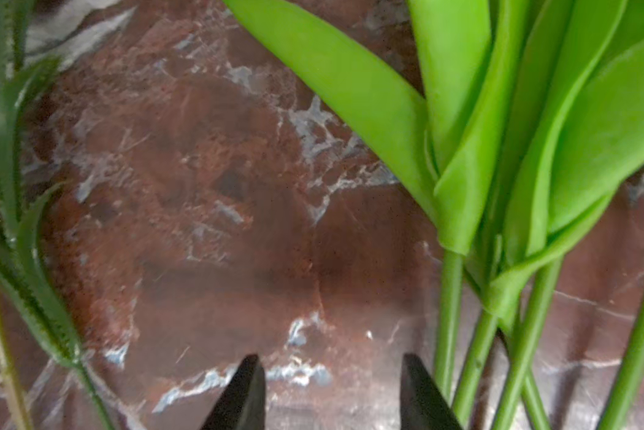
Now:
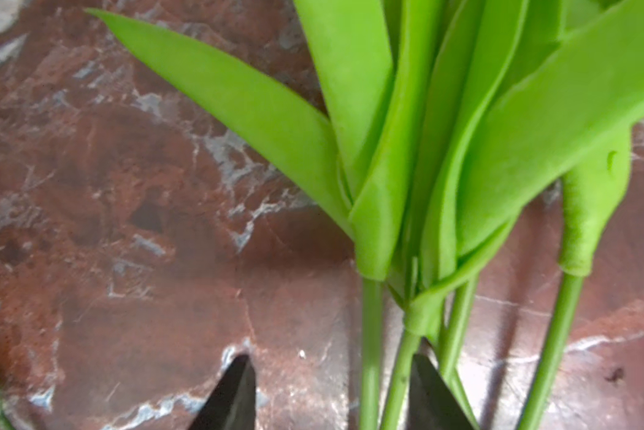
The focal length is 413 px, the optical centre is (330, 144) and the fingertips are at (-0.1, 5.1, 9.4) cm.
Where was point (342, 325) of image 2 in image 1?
[411, 309]
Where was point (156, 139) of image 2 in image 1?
[243, 110]
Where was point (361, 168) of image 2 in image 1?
[453, 137]
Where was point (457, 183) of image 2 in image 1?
[554, 154]
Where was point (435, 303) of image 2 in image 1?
[517, 285]
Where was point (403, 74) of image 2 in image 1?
[502, 43]
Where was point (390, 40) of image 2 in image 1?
[490, 10]
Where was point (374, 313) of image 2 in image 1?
[452, 291]
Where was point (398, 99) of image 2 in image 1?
[496, 67]
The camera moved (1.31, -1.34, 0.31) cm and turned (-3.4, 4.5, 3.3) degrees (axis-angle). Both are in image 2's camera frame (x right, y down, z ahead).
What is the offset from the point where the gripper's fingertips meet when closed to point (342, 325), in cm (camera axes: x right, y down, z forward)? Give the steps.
Same point in image 1: (411, 309)
Lens distortion: small
Without the rotation = (411, 309) rotated by (3.4, -4.5, -3.3) degrees = (385, 276)
Shift in y = 276 - 325 = -49 px
Pixels from centre = 276 - 144 = 132 px
Depth = (focal length · move down - pixels from centre · move ahead) / shift = (413 · (-1.34) - 132 · 0.31) / (-49) = (-553.42 - 40.92) / (-49) = -594.34 / (-49) = 12.1 cm
Right of the camera ≈ 0.4 cm
Down from the camera ≈ 5.0 cm
Offset = (right, down, depth) - fingertips = (0.4, 5.0, 12.1) - (-0.1, 5.1, 9.4) = (0.5, -0.1, 2.7) cm
Would the fingertips close on that exact spot? no
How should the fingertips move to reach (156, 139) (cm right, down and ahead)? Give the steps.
Same point in image 1: (243, 110)
Lens distortion: small
Without the rotation = (243, 110) rotated by (3.4, -4.5, -3.3) degrees = (205, 90)
Shift in x = 205 - 156 = 49 px
Pixels from centre = 205 - 330 = -125 px
Depth = (focal length · move right - pixels from centre · move ahead) / shift = (413 · 1.31 - (-125) · 0.31) / 49 = (541.03 - (-38.75)) / 49 = 579.78 / 49 = 11.8 cm
Right of the camera = (x - centre x) · depth / focal length = (156 - 330) · 11.8 / 413 = -5.0 cm
Down from the camera = (y - centre y) · depth / focal length = (139 - 144) · 11.8 / 413 = -0.1 cm
Offset = (right, down, depth) - fingertips = (-5.0, -0.1, 11.8) - (-0.1, 5.1, 9.4) = (-4.9, -5.2, 2.4) cm
Would the fingertips close on that exact spot? no
